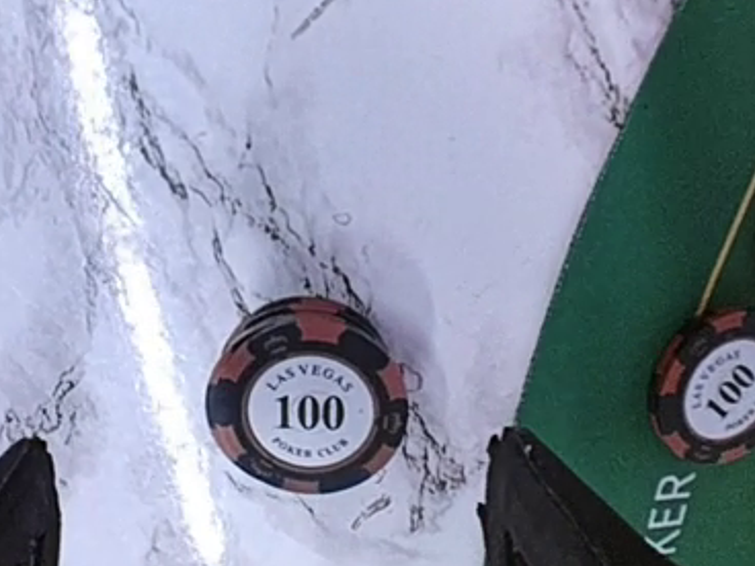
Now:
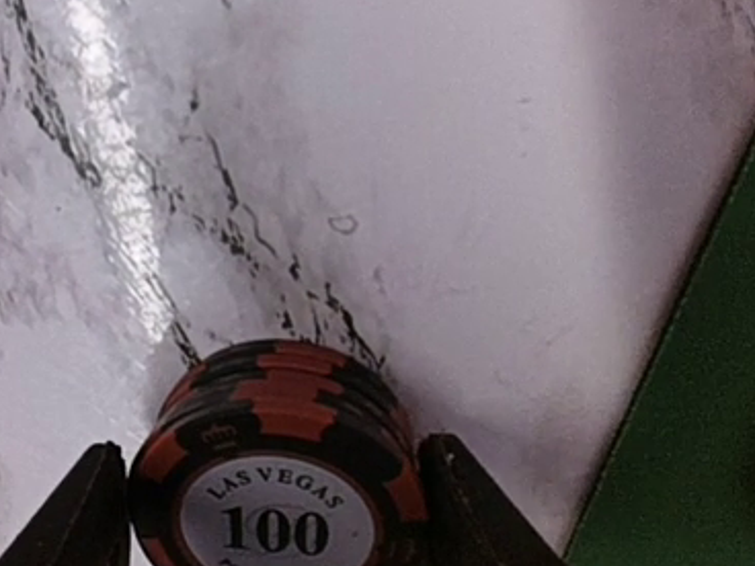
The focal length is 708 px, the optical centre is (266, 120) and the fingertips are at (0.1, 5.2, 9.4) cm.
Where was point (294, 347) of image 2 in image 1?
[312, 300]
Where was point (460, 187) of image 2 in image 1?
[415, 193]
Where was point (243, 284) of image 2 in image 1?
[278, 259]
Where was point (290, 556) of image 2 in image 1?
[319, 432]
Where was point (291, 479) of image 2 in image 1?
[320, 372]
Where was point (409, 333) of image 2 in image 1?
[386, 289]
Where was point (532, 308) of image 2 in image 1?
[465, 272]
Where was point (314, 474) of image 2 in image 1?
[335, 367]
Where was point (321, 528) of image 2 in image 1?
[339, 407]
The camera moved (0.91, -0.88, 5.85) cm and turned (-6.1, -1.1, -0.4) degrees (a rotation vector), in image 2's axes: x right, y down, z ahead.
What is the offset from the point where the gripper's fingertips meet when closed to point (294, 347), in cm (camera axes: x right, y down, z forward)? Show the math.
In image 1: (312, 300)
Lens distortion: small
Corrected for the turn = (312, 300) rotated by (6.1, 1.1, 0.4) degrees = (324, 222)
Parallax in y = 222 − 347 = -125 px
Pixels from centre = 222 − 120 = 102 px
Depth = (focal length × move down − pixels from centre × move ahead) / parallax = (708 × (-0.88) − 102 × 5.85) / (-125) = (-623.04 − 596.7) / (-125) = -1219.74 / (-125) = 9.8 cm
Right of the camera = (x − centre x) × depth / focal length = (294 − 266) × 9.8 / 708 = 0.4 cm
Down from the camera = (y − centre y) × depth / focal length = (347 − 120) × 9.8 / 708 = 3.1 cm
Offset = (right, down, depth) − fingertips = (0.4, 3.1, 9.8) − (0.1, 5.2, 9.4) = (0.3, -2.1, 0.4) cm
Between the fingers? maybe
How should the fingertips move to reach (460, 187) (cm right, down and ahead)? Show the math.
In image 1: (415, 193)
Lens distortion: small
Corrected for the turn = (415, 193) rotated by (6.1, 1.1, 0.4) degrees = (428, 119)
Parallax in y = 119 − 187 = -68 px
Pixels from centre = 119 − 120 = -1 px
Depth = (focal length × move down − pixels from centre × move ahead) / parallax = (708 × (-0.88) − (-1) × 5.85) / (-68) = (-623.04 − (-5.85)) / (-68) = -617.19 / (-68) = 9.1 cm
Right of the camera = (x − centre x) × depth / focal length = (460 − 266) × 9.1 / 708 = 2.5 cm
Down from the camera = (y − centre y) × depth / focal length = (187 − 120) × 9.1 / 708 = 0.9 cm
Offset = (right, down, depth) − fingertips = (2.5, 0.9, 9.1) − (0.1, 5.2, 9.4) = (2.4, -4.3, -0.3) cm
Between the fingers? no
